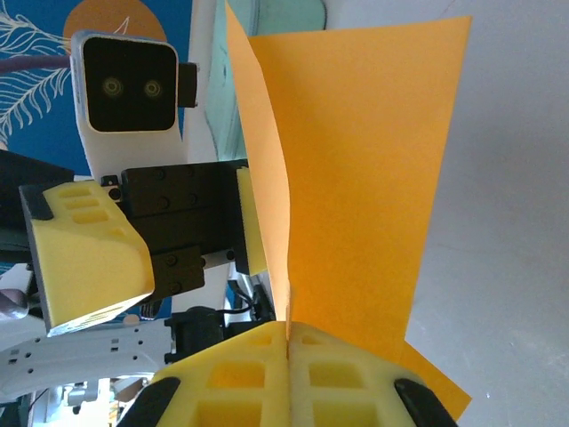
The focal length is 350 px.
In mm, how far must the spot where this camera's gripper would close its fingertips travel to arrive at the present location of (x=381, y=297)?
39

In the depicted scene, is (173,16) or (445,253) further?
(173,16)

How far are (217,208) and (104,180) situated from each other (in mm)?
59

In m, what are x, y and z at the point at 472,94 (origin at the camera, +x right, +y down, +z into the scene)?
(0.115, -0.072, 0.209)

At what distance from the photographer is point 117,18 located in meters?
0.540

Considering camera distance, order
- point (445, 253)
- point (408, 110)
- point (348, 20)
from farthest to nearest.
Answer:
point (348, 20)
point (445, 253)
point (408, 110)

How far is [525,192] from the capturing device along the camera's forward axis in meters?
0.177

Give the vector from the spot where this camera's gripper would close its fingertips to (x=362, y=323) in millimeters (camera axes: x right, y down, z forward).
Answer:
(25, 3, 23)

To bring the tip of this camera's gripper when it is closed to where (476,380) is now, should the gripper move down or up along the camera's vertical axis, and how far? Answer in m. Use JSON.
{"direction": "down", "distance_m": 0.063}

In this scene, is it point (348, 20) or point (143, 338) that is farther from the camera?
point (143, 338)

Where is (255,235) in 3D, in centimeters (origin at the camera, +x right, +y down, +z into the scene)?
(-1.4, 1.1, 17.7)

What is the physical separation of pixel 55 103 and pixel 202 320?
16.40 inches

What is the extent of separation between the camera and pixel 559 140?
0.163 metres

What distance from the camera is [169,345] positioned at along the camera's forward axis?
44.0 centimetres

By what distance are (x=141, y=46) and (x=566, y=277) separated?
222mm

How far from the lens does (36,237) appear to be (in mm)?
102

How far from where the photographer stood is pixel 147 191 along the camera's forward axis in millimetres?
172

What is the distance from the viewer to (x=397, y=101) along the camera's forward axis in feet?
0.346

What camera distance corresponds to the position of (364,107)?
10.7cm

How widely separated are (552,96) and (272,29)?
295mm

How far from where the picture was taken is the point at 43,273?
0.334 feet

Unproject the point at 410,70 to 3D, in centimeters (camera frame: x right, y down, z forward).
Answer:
(3.8, -4.3, 10.3)

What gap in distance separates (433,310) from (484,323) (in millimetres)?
39

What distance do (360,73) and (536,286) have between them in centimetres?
14.5

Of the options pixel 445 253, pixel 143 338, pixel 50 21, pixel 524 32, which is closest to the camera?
pixel 524 32

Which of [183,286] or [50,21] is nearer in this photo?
[183,286]

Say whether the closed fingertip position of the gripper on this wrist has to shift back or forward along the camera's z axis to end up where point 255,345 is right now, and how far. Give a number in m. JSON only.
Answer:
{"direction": "back", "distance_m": 0.017}
